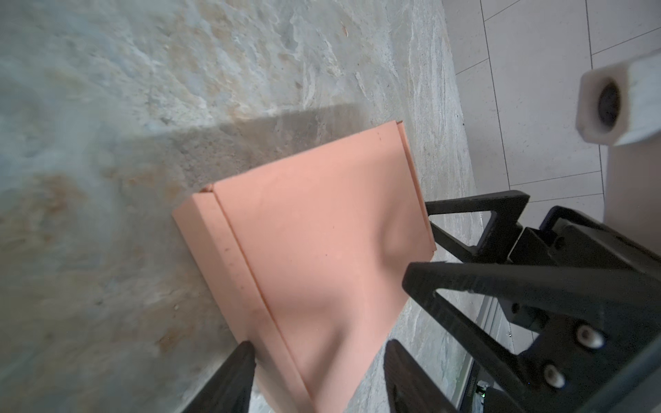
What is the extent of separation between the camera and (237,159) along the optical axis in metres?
0.12

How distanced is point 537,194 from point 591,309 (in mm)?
515

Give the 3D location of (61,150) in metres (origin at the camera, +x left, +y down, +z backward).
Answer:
(0.090, -0.023, -0.080)

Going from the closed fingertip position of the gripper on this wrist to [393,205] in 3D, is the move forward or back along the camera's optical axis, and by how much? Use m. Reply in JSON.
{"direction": "forward", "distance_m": 0.052}

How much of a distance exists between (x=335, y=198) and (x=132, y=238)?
8.5 cm

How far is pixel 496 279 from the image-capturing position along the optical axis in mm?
96

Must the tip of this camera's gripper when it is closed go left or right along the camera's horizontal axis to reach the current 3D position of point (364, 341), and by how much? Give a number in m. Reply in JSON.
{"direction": "right", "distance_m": 0.024}

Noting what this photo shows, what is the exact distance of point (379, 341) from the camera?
0.12 meters

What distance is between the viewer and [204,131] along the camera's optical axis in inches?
4.47

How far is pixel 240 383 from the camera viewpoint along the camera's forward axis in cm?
7.6

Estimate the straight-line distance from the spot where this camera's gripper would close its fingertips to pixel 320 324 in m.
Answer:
0.01

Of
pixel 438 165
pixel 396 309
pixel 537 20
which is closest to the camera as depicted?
pixel 396 309

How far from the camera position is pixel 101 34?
90 mm

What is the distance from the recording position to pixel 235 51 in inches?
5.07

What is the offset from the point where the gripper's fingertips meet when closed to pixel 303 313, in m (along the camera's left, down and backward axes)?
(0.006, -0.016, 0.002)

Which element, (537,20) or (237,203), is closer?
(237,203)

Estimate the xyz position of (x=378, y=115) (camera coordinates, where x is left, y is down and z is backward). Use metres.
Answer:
(-0.059, -0.097, -0.229)

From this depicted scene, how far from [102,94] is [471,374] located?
0.46 metres

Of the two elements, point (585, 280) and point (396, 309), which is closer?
point (585, 280)

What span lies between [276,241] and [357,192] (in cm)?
5.5

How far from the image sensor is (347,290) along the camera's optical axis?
11.1cm

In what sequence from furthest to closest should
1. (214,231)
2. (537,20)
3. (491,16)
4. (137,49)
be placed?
1. (491,16)
2. (537,20)
3. (137,49)
4. (214,231)

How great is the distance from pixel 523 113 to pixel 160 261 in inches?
23.68

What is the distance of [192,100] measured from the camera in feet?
0.36

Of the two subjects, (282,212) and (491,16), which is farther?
(491,16)

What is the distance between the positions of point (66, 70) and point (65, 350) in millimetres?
91

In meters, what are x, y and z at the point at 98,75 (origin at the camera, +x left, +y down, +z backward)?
(0.084, -0.052, -0.088)
